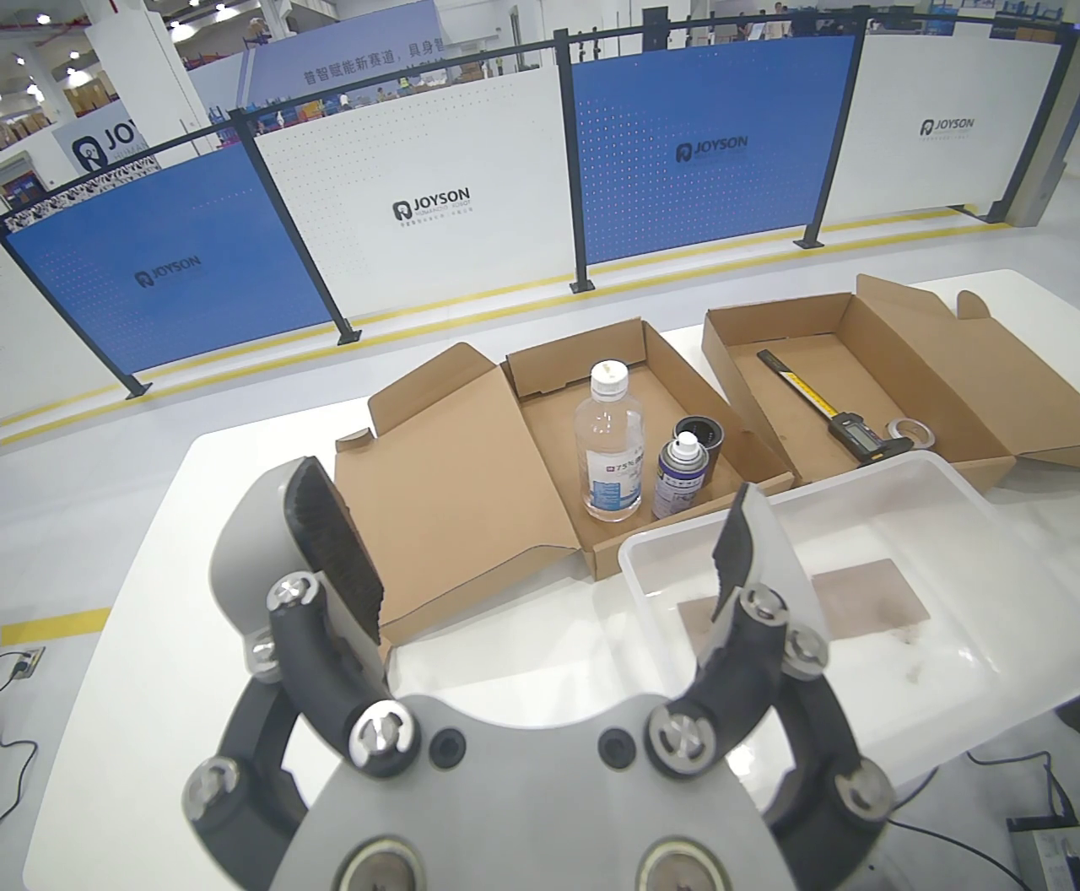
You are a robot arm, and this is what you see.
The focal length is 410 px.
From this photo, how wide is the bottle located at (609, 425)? 2.4in
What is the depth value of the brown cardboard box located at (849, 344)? 22.2in
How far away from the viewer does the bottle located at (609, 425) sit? 13.8in
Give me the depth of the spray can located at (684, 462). 14.3in
